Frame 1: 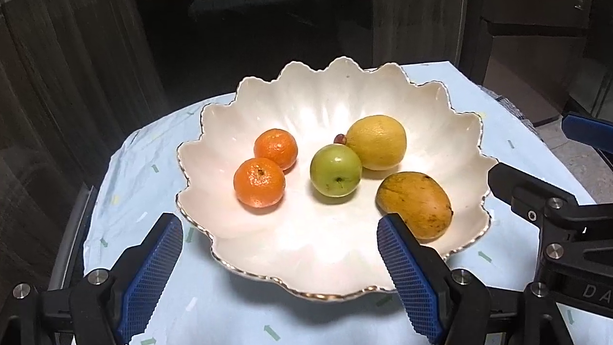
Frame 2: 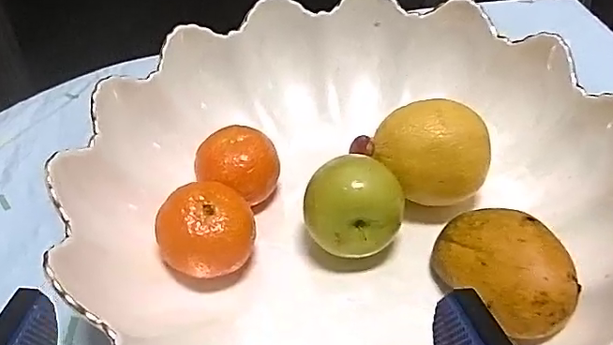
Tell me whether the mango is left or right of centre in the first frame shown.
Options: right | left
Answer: right
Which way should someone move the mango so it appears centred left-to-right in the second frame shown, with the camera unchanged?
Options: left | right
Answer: left
